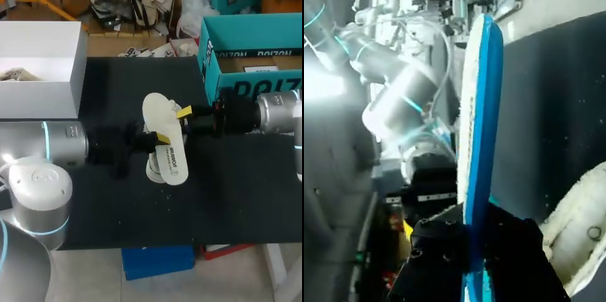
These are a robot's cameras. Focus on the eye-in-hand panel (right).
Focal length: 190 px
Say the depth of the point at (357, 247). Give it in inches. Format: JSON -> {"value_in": 120.3}
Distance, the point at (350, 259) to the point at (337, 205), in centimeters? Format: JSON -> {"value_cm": 125.5}
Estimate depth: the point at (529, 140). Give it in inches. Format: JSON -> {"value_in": 12.1}
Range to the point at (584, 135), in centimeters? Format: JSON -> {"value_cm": 18.1}
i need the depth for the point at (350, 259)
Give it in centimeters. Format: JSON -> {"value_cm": 265.9}
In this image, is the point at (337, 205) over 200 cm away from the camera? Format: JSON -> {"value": true}
